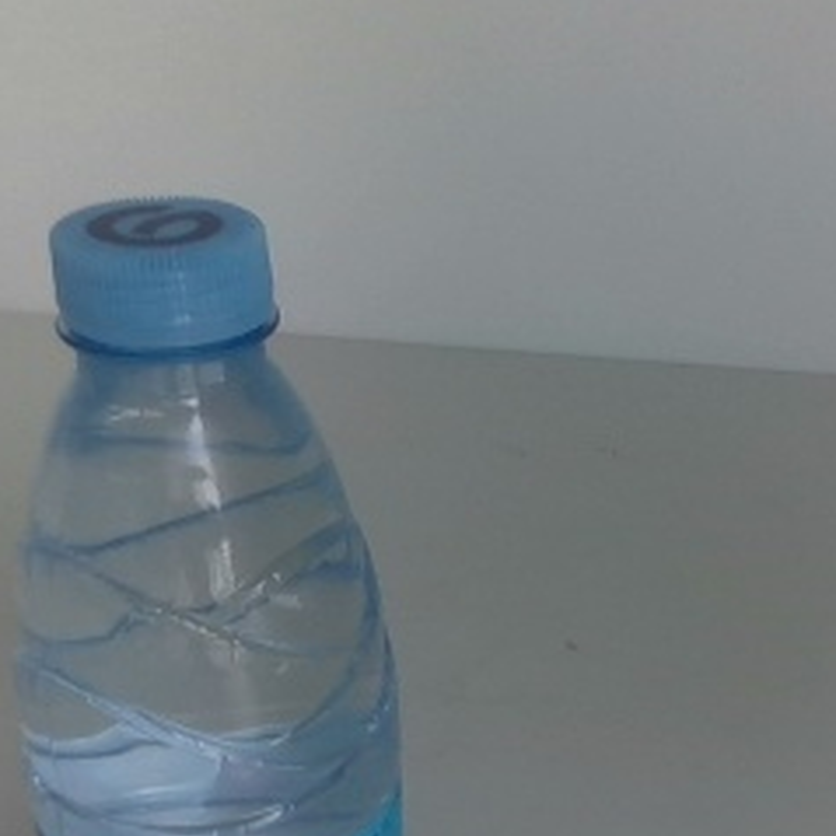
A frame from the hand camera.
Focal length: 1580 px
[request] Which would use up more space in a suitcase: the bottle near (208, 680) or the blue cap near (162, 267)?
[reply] The bottle.
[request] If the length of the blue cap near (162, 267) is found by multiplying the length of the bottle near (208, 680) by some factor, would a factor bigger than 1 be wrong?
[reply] Yes.
